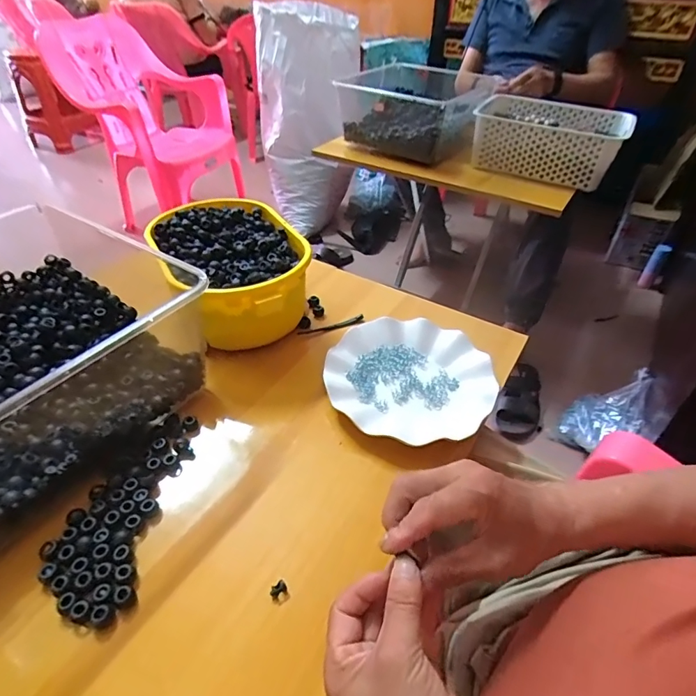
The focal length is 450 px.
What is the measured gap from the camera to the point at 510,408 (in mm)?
1097

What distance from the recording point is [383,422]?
1.501 ft

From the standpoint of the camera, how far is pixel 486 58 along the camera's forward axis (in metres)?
1.57

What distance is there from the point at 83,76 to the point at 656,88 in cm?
201.2

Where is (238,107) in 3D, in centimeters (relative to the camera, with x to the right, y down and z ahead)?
(-60.5, -132.8, 248.0)

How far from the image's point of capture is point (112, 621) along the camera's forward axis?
330 millimetres

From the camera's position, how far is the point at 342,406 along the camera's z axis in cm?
46.2

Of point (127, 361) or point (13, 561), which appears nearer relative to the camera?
point (13, 561)

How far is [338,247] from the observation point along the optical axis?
5.801ft

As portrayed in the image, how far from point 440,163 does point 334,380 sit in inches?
29.52

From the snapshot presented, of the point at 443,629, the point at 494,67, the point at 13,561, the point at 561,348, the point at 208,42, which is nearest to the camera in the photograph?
the point at 13,561

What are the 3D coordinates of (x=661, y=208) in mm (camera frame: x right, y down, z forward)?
(1058, -469, 1519)

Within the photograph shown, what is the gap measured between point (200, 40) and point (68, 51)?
3.104ft

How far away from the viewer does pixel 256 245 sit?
1.833 ft

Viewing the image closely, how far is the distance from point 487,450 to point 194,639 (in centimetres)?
31.9

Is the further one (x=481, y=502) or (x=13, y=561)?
(x=13, y=561)

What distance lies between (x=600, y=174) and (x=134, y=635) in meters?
1.07

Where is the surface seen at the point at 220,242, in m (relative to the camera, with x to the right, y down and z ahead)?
(-0.161, -0.133, 0.567)

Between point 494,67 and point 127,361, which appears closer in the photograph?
point 127,361

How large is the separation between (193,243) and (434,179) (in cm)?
63.4

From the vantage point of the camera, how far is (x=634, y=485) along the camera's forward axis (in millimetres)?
348

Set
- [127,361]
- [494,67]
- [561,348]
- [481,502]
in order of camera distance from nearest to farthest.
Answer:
1. [481,502]
2. [127,361]
3. [561,348]
4. [494,67]

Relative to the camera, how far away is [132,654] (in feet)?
1.04
